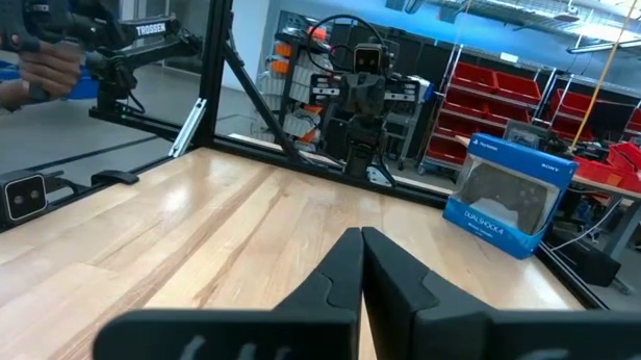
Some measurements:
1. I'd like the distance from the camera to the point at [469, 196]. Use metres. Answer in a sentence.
The point at [469, 196] appears at a camera distance of 0.66 metres.
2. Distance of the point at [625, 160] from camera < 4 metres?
Yep
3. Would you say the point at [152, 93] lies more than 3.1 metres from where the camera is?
Yep
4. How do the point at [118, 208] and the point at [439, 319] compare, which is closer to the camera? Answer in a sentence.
Comparing the point at [118, 208] with the point at [439, 319], the nearer to the camera is the point at [439, 319].
